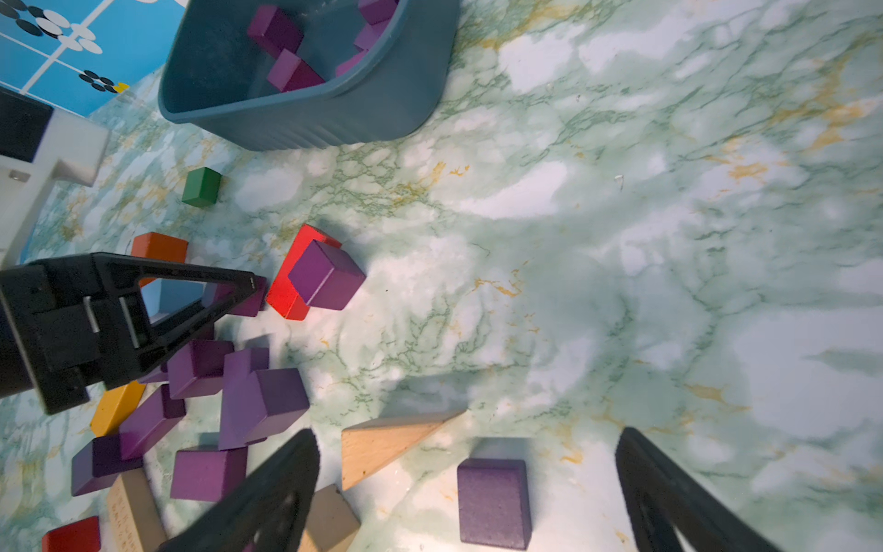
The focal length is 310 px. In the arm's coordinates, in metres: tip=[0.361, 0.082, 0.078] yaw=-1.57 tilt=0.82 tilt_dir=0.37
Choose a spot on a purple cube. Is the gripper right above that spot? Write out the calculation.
Purple cube: at (492, 481)
Going straight down, the gripper lands at: (509, 415)
Offset right in the picture ≈ -0.005 m
Offset up in the picture ≈ -0.025 m
Picture right, in the arm's axes = (cos(yaw), sin(yaw)) = (cos(-1.57), sin(-1.57)) = (0.001, -1.000)
Picture up, in the arm's axes = (-sin(yaw), cos(yaw)) = (1.000, 0.001)
Move = offset right * picture right + offset up * picture up = -0.005 * (0.001, -1.000) + (-0.025) * (1.000, 0.001) = (-0.025, 0.005) m
Goal = tip + move = (0.361, 0.082) + (-0.025, 0.005) = (0.336, 0.087) m
Distance to move = sqrt((-0.025)^2 + 0.005^2) = 0.025 m
Lined up (within 0.02 m)? 0.025 >= 0.02, so no
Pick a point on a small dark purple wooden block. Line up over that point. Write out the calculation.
Small dark purple wooden block: at (274, 31)
Going straight down, the gripper lands at: (509, 415)
Offset right in the picture ≈ -0.197 m
Offset up in the picture ≈ 0.291 m
Picture right, in the arm's axes = (cos(yaw), sin(yaw)) = (cos(-1.57), sin(-1.57)) = (0.001, -1.000)
Picture up, in the arm's axes = (-sin(yaw), cos(yaw)) = (1.000, 0.001)
Move = offset right * picture right + offset up * picture up = -0.197 * (0.001, -1.000) + 0.291 * (1.000, 0.001) = (0.291, 0.197) m
Goal = tip + move = (0.361, 0.082) + (0.291, 0.197) = (0.652, 0.279) m
Distance to move = sqrt(0.291^2 + 0.197^2) = 0.351 m
Lined up already (within 0.02 m)? 0.351 >= 0.02, so no
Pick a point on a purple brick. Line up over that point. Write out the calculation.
Purple brick: at (157, 415)
Going straight down, the gripper lands at: (509, 415)
Offset right in the picture ≈ -0.277 m
Offset up in the picture ≈ -0.015 m
Picture right, in the arm's axes = (cos(yaw), sin(yaw)) = (cos(-1.57), sin(-1.57)) = (0.001, -1.000)
Picture up, in the arm's axes = (-sin(yaw), cos(yaw)) = (1.000, 0.001)
Move = offset right * picture right + offset up * picture up = -0.277 * (0.001, -1.000) + (-0.015) * (1.000, 0.001) = (-0.015, 0.277) m
Goal = tip + move = (0.361, 0.082) + (-0.015, 0.277) = (0.346, 0.359) m
Distance to move = sqrt((-0.015)^2 + 0.277^2) = 0.277 m
Lined up already (within 0.02 m)? 0.277 >= 0.02, so no
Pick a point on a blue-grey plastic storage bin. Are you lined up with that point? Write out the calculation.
Blue-grey plastic storage bin: at (372, 104)
Going straight down, the gripper lands at: (509, 415)
Offset right in the picture ≈ -0.065 m
Offset up in the picture ≈ 0.160 m
Picture right, in the arm's axes = (cos(yaw), sin(yaw)) = (cos(-1.57), sin(-1.57)) = (0.001, -1.000)
Picture up, in the arm's axes = (-sin(yaw), cos(yaw)) = (1.000, 0.001)
Move = offset right * picture right + offset up * picture up = -0.065 * (0.001, -1.000) + 0.160 * (1.000, 0.001) = (0.160, 0.065) m
Goal = tip + move = (0.361, 0.082) + (0.160, 0.065) = (0.521, 0.147) m
Distance to move = sqrt(0.160^2 + 0.065^2) = 0.173 m
Lined up (within 0.02 m)? 0.173 >= 0.02, so no
